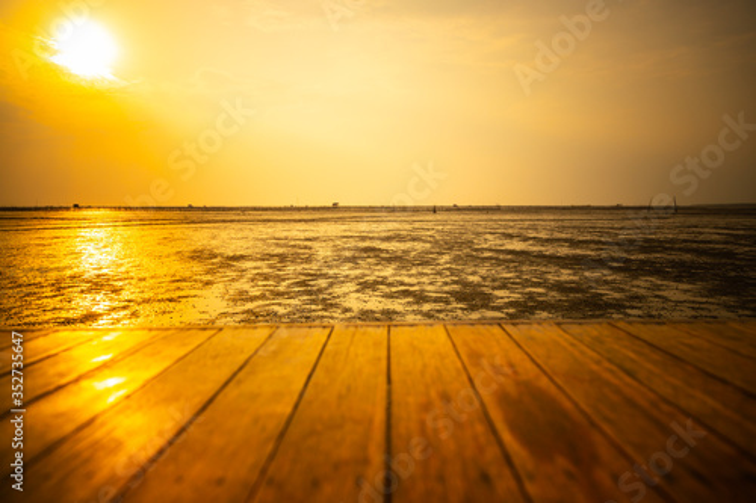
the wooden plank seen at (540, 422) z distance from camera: 653 mm
